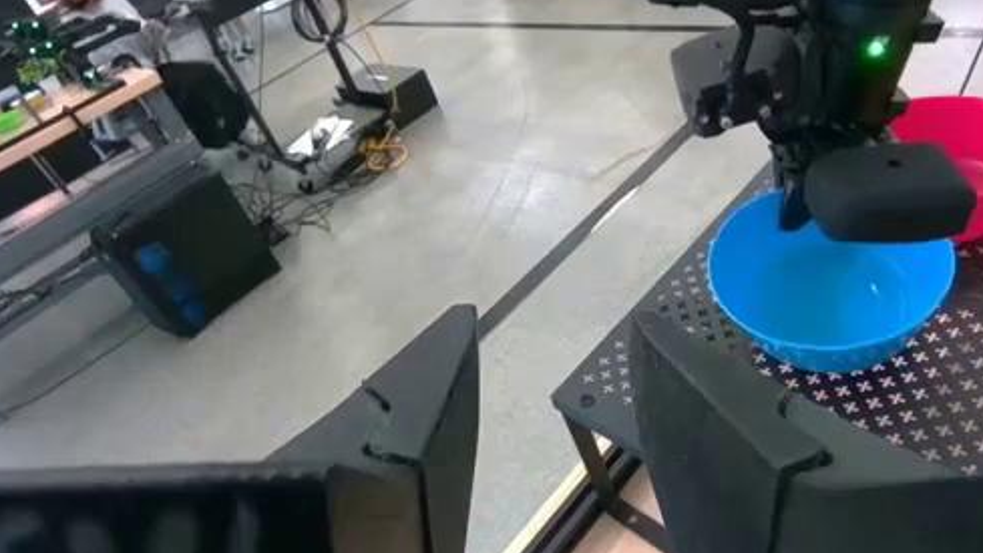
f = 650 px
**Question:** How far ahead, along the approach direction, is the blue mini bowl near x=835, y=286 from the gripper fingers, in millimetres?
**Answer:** 263 mm.

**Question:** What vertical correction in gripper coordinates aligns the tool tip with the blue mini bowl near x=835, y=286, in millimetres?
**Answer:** Down: 116 mm.

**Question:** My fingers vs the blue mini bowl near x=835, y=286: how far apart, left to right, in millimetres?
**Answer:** Right: 194 mm.

